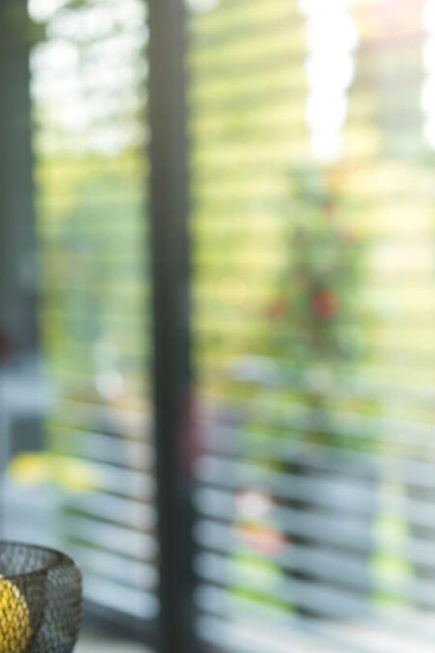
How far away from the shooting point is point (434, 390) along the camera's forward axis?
226cm

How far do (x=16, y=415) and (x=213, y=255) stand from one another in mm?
868

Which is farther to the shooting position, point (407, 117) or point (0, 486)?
point (0, 486)

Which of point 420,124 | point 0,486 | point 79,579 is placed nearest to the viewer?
point 79,579

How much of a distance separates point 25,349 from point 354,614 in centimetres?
118

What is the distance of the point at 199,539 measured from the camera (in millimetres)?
2732

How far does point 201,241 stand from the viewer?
2709 mm

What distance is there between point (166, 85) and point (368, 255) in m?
0.60

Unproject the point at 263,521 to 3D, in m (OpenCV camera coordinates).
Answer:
(0.09, 0.36, 2.60)

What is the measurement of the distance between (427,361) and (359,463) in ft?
0.77

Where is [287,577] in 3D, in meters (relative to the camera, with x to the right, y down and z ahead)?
(0.13, 0.46, 2.56)

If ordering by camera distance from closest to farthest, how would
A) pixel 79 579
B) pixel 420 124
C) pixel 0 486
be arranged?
pixel 79 579
pixel 420 124
pixel 0 486

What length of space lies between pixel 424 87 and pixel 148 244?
2.38 ft

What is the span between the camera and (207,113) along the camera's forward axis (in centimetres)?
269

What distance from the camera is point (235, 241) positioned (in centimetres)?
262

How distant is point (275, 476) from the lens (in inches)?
101

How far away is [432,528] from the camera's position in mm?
2284

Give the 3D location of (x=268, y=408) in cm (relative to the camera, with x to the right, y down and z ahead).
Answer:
(9, 15, 256)

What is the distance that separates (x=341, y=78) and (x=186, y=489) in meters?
0.85

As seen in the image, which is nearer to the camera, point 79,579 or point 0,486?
point 79,579

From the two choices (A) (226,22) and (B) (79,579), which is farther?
(A) (226,22)

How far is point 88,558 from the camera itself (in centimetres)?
311

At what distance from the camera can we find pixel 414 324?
2294mm
